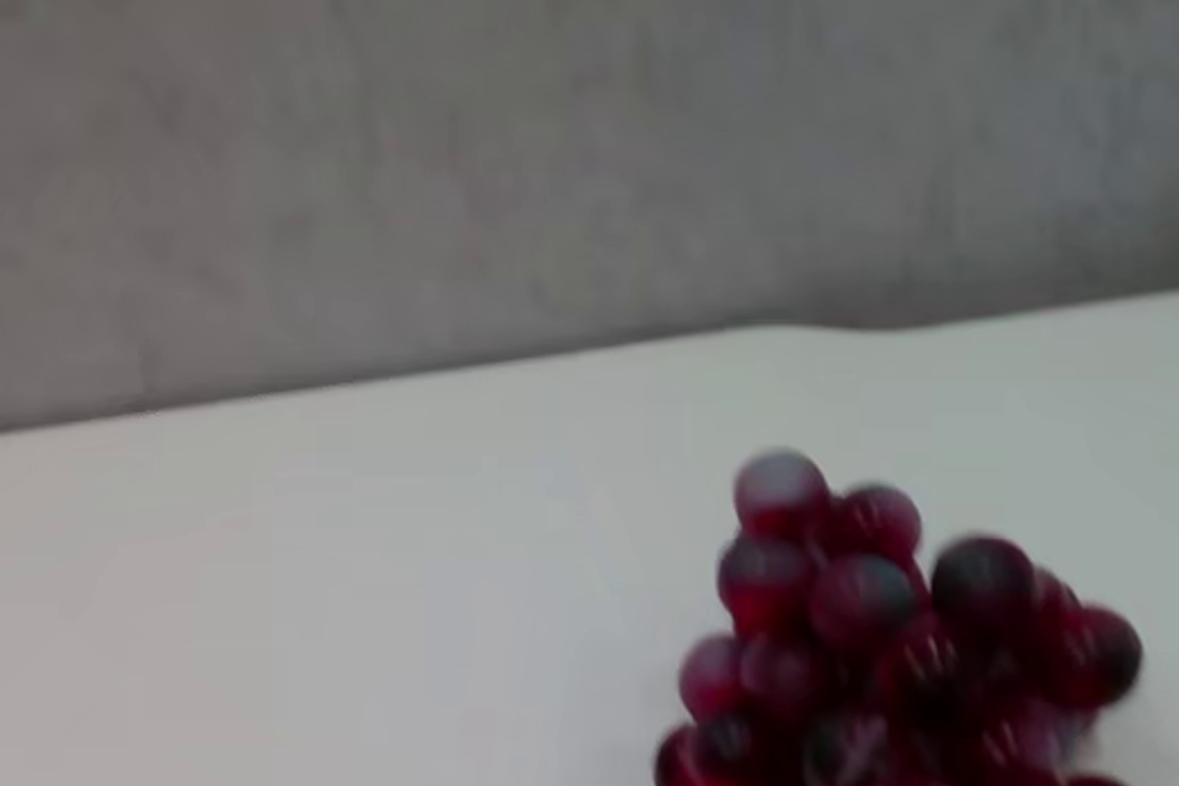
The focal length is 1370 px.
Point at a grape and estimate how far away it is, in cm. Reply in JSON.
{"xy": [711, 689], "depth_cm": 25.0}
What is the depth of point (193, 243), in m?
0.48
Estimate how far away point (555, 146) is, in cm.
47.2
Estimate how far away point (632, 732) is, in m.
0.30
